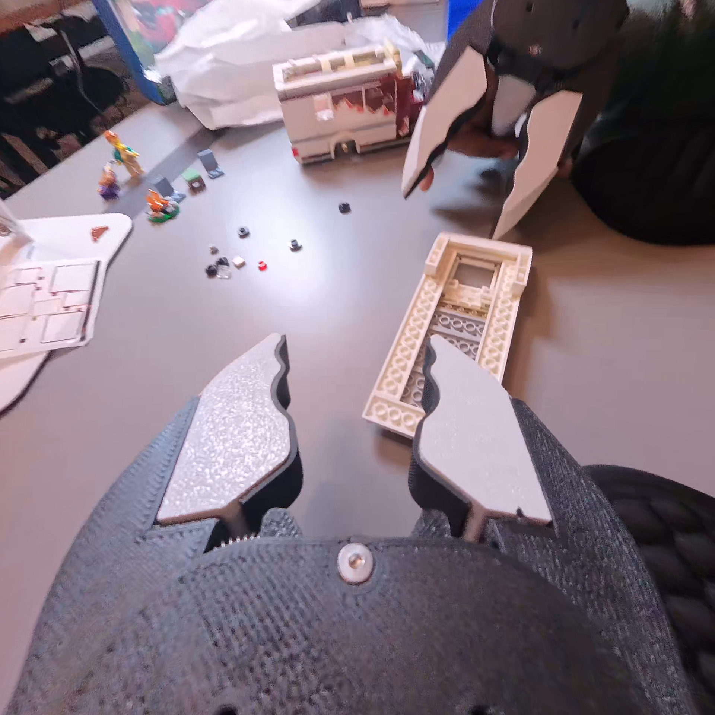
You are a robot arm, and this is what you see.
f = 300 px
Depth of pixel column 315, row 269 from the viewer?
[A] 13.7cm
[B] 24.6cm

B

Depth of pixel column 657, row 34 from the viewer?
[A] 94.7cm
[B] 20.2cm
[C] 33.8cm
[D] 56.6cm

B

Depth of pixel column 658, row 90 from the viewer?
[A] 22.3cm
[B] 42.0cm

A

